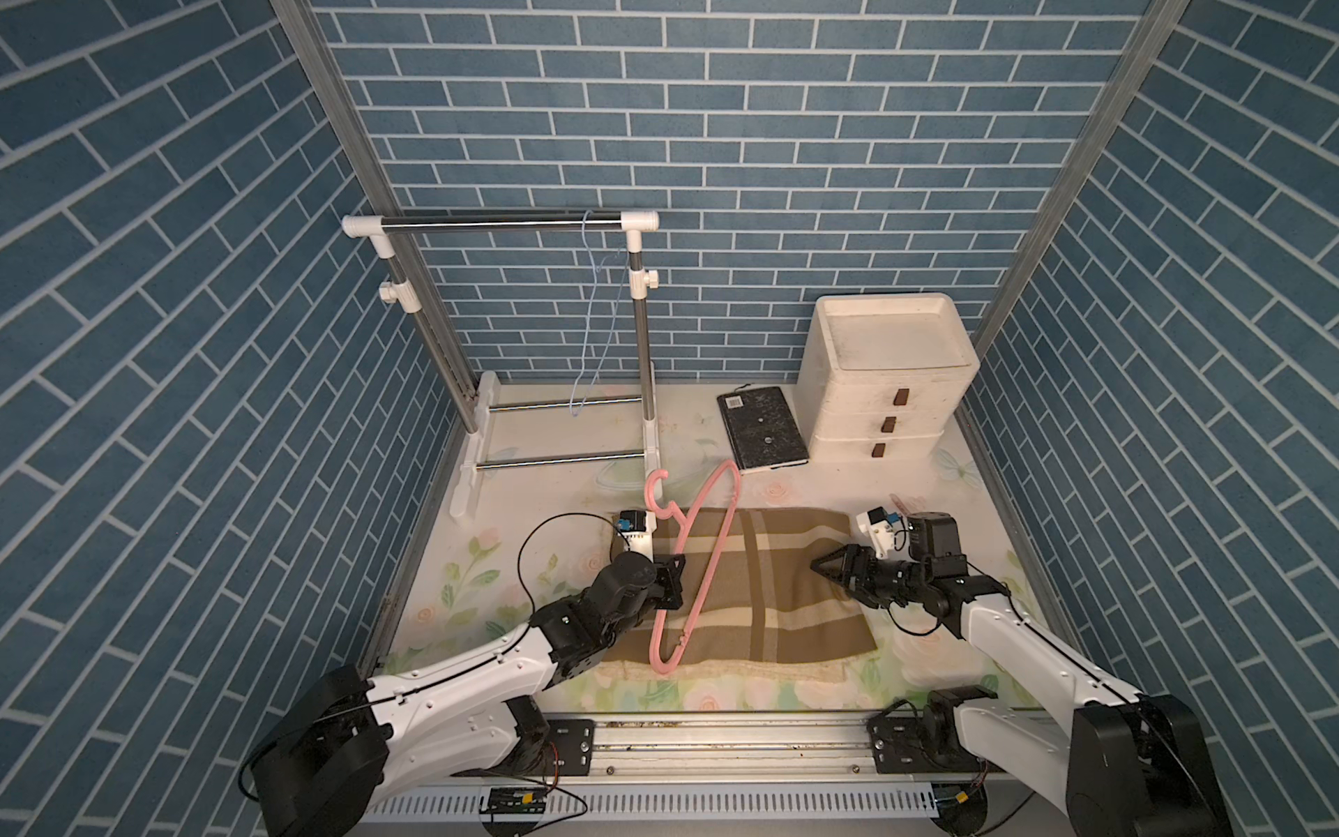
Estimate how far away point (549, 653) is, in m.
0.565
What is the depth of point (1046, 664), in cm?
49.9
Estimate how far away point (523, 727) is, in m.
0.635
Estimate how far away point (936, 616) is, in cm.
64.3
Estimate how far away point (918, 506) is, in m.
1.016
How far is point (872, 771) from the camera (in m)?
0.741
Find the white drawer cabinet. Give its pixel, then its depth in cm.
(879, 376), 90.7 cm
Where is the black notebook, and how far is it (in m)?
(763, 432), 1.112 m
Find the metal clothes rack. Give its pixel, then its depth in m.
(478, 403), 1.142 m
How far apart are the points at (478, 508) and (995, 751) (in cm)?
90.4
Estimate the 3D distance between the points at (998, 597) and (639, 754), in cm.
54.0
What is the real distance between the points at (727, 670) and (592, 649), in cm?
29.3
